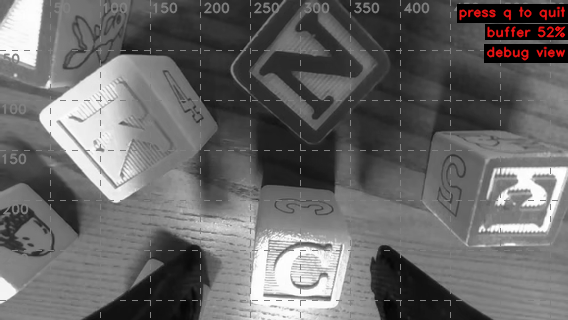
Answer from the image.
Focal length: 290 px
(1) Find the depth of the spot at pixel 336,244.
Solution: 8.8 cm
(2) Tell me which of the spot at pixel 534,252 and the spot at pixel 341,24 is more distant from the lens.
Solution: the spot at pixel 534,252
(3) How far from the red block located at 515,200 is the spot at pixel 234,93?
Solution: 9.5 cm
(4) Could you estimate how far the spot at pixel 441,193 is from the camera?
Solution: 10.3 cm
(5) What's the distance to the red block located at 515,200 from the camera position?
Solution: 8.5 cm
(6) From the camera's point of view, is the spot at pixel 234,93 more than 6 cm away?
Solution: yes
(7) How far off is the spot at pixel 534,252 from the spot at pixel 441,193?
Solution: 6.8 cm
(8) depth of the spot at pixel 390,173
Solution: 11.4 cm
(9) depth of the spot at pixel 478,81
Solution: 10.3 cm
